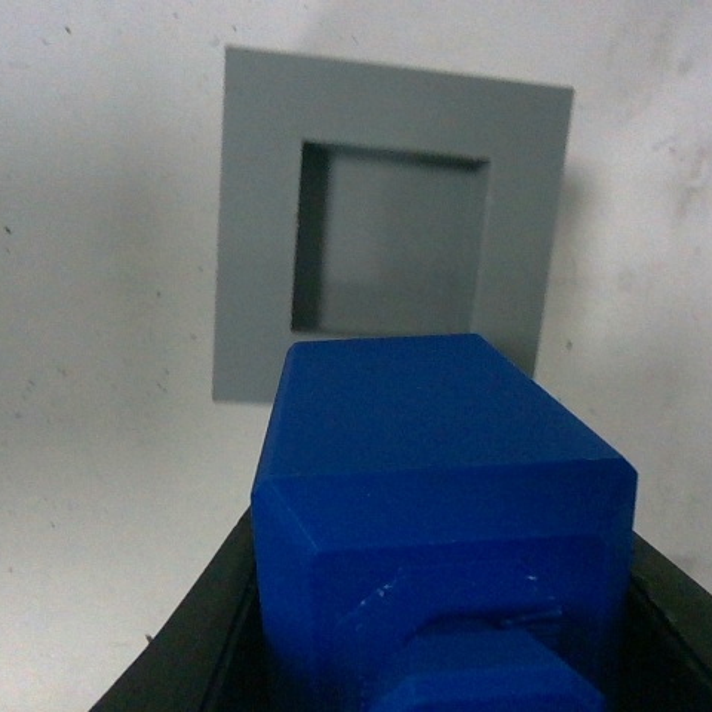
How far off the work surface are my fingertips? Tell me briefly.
The tips are 142 mm up.
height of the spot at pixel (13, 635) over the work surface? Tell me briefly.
Its height is 0 mm.
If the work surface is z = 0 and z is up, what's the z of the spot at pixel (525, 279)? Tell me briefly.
Its height is 74 mm.
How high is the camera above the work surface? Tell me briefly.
The camera is at 234 mm.
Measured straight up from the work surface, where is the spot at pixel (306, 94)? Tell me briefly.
Its height is 74 mm.
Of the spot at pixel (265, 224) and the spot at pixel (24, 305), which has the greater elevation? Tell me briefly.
The spot at pixel (265, 224) is higher.
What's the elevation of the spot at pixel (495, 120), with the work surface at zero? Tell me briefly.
Its height is 76 mm.
